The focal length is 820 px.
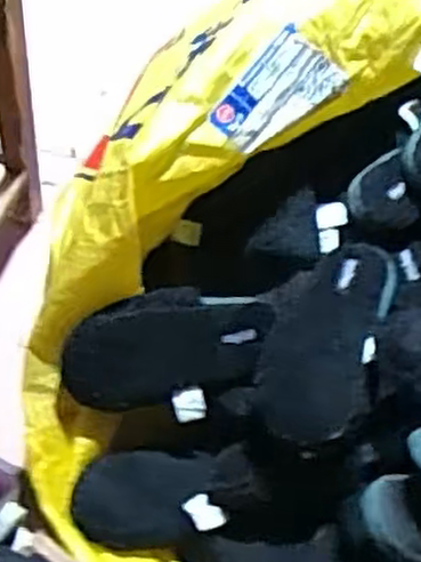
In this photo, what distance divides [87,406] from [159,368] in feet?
0.259

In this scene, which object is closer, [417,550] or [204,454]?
[417,550]

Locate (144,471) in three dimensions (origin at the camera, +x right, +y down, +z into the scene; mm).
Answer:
(-65, 181, 823)

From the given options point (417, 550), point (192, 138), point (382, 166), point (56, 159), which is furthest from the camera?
point (56, 159)

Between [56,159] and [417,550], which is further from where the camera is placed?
[56,159]

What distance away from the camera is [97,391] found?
81.7 cm

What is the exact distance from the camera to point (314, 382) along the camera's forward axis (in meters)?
0.766

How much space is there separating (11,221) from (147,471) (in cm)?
39.1

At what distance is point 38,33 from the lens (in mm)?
1511

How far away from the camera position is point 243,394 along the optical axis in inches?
32.61

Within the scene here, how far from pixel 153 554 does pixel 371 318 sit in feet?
0.965

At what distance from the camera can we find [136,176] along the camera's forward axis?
75.6cm

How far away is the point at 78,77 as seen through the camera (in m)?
1.538

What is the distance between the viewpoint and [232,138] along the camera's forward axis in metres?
0.784

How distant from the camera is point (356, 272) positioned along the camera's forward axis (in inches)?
32.72

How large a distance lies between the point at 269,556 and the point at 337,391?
0.537ft

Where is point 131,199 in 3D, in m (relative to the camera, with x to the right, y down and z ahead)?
(-0.072, -0.075, 0.746)

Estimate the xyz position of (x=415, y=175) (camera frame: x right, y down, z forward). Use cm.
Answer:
(21.7, -11.2, 87.3)

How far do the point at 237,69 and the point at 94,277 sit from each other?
0.241 metres

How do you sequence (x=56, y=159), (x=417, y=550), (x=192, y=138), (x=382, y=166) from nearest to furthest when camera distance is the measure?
(x=417, y=550) → (x=192, y=138) → (x=382, y=166) → (x=56, y=159)

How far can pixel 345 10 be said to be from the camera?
2.590ft

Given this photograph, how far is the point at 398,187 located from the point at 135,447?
1.245 ft

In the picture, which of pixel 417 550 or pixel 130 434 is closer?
pixel 417 550
